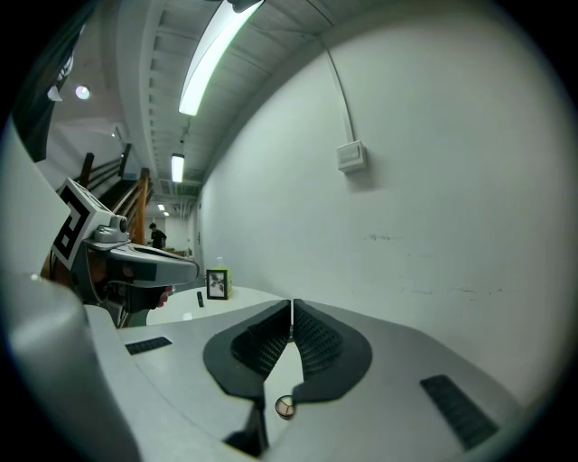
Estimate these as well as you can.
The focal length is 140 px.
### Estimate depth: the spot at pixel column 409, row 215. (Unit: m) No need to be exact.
It's 0.31 meters away.

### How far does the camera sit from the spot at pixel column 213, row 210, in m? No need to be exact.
Estimated at 1.87 meters.

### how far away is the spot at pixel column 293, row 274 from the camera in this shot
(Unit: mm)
Depth: 648 millimeters.

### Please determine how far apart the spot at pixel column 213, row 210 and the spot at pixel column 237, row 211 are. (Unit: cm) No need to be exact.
They're about 103 centimeters apart.

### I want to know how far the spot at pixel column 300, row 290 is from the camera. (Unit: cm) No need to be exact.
Roughly 62 centimeters from the viewpoint.

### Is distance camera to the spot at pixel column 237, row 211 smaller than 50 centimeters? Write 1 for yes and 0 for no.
0

